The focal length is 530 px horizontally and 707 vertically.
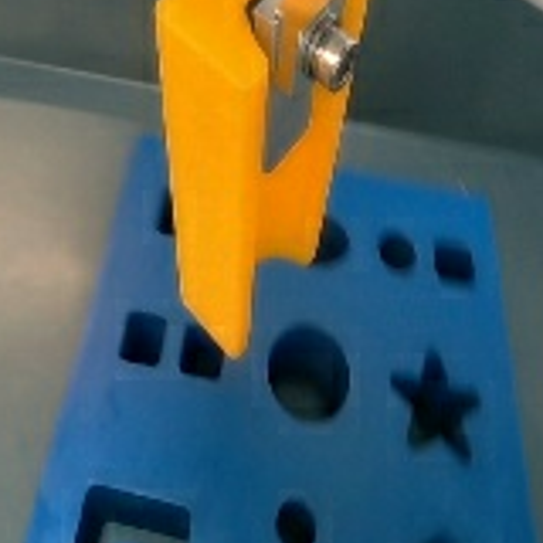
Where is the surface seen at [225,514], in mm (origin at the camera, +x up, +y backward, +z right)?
(-84, -251, -22)

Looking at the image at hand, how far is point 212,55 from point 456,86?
1.135 feet

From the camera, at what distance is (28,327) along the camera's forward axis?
33.1cm

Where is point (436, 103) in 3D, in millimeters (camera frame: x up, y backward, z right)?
(98, -419, 127)

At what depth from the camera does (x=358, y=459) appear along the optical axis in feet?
0.882

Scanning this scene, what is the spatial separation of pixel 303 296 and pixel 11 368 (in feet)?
0.602

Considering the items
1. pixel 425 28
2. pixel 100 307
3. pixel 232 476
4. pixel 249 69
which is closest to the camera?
pixel 249 69

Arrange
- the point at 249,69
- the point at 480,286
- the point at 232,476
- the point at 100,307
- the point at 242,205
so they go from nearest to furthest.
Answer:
1. the point at 249,69
2. the point at 242,205
3. the point at 232,476
4. the point at 100,307
5. the point at 480,286

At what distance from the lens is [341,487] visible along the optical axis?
0.262 m

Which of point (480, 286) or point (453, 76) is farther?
point (453, 76)

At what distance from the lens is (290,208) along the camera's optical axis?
0.183 meters

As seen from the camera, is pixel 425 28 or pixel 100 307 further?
pixel 425 28

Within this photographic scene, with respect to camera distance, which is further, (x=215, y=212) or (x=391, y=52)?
(x=391, y=52)

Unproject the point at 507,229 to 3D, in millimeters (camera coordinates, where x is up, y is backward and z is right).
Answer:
(24, -405, 171)

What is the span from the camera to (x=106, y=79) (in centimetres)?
43.3

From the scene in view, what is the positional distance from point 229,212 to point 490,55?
0.325 meters

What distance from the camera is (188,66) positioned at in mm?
113

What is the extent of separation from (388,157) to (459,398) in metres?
0.174

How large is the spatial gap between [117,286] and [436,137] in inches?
10.82

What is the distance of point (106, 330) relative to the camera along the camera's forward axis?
0.924 ft

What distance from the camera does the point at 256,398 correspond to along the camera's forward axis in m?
0.276

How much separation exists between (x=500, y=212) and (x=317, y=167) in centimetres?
28.6

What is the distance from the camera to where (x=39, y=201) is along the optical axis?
37.3 centimetres
